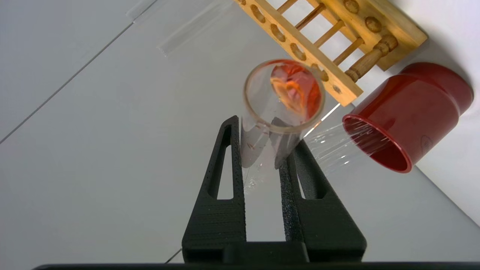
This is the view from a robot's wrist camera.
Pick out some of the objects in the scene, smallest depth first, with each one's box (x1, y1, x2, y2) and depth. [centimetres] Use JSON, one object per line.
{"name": "red ceramic cup", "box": [343, 63, 473, 173], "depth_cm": 22.1}
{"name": "wooden rack", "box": [236, 0, 428, 106], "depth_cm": 23.8}
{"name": "clear plastic stick", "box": [157, 0, 233, 57], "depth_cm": 47.6}

